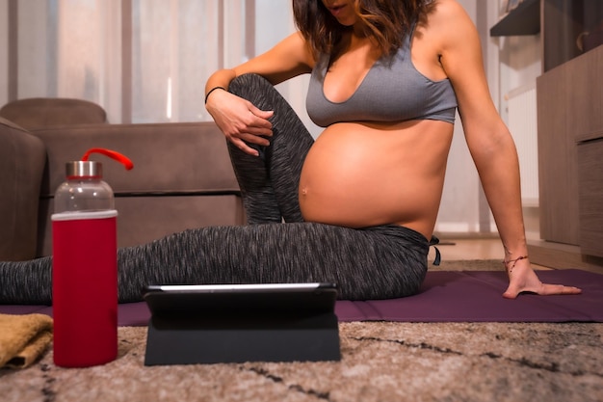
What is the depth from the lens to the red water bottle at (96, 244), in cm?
54.8
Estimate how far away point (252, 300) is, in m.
0.552
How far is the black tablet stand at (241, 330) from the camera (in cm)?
57.7
